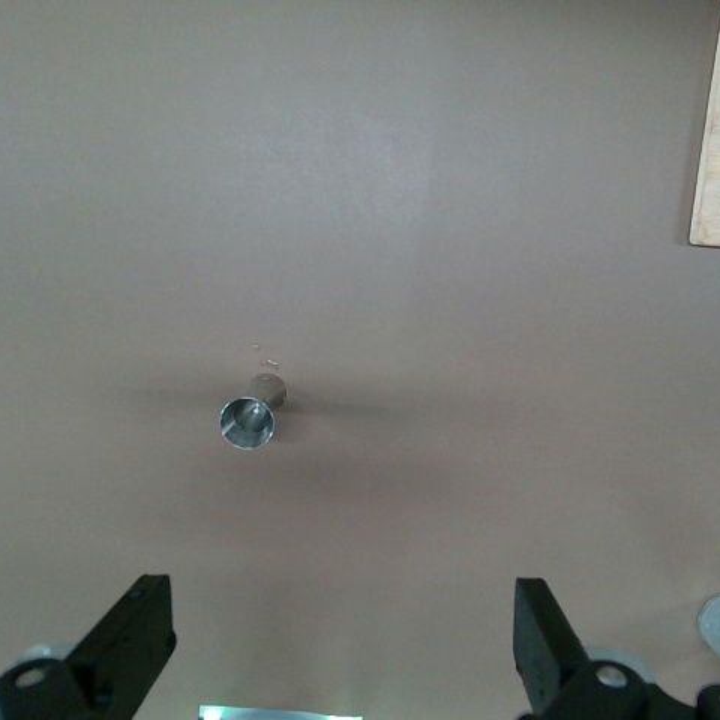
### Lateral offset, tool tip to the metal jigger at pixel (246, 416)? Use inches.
Left: 4.5 in

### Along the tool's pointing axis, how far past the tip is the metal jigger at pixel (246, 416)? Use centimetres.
36.2 cm

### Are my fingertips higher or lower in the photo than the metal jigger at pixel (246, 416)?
Lower

